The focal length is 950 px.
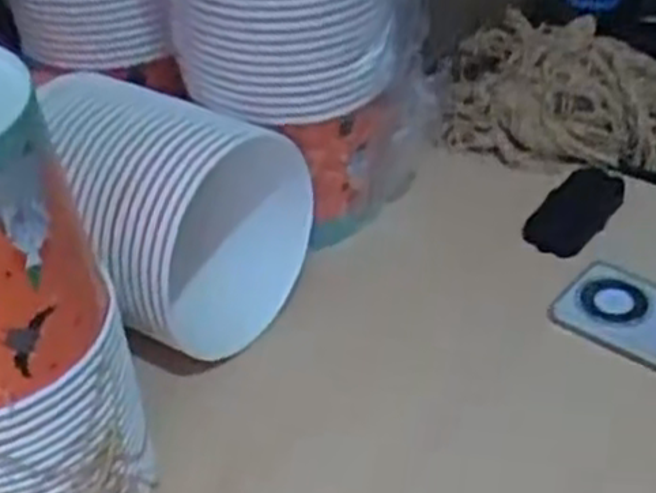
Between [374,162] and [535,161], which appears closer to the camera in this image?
[374,162]

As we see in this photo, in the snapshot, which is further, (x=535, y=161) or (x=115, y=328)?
(x=535, y=161)

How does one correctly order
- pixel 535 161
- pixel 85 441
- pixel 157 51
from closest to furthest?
pixel 85 441 → pixel 157 51 → pixel 535 161

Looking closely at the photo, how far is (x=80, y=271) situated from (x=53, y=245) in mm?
40

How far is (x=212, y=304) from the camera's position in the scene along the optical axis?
0.66 metres

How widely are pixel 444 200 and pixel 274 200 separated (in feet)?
0.69

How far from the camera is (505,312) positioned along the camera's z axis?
822 millimetres

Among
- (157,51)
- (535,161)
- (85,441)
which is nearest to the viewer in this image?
(85,441)

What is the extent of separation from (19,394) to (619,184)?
0.56 metres

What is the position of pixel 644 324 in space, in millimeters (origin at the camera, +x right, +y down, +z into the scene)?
(240, 59, 714)

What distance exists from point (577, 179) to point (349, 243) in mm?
210

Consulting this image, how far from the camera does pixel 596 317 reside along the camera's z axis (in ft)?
2.36

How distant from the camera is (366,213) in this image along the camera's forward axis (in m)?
0.82

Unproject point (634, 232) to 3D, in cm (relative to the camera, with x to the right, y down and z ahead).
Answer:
(26.0, -1.1, 80.8)

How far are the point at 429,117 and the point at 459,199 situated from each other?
0.253 feet

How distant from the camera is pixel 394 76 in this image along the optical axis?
2.483 feet

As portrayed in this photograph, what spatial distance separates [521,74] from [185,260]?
1.508 ft

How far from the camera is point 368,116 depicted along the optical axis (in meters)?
0.76

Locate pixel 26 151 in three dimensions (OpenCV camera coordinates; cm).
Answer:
(-13.6, -4.2, 44.2)

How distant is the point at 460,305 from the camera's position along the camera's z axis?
824mm

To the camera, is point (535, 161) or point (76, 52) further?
point (535, 161)

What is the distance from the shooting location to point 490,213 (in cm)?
84.4

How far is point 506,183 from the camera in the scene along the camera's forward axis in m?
0.88
